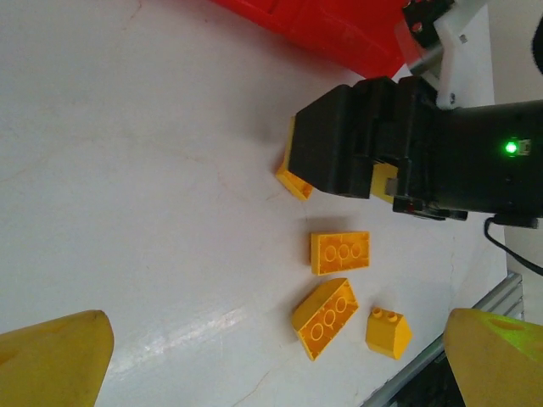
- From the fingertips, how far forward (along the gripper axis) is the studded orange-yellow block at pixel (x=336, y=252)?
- 6.2 inches
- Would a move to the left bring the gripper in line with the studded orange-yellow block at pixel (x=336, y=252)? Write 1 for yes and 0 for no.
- 0
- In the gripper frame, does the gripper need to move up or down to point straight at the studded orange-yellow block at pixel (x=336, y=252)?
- down
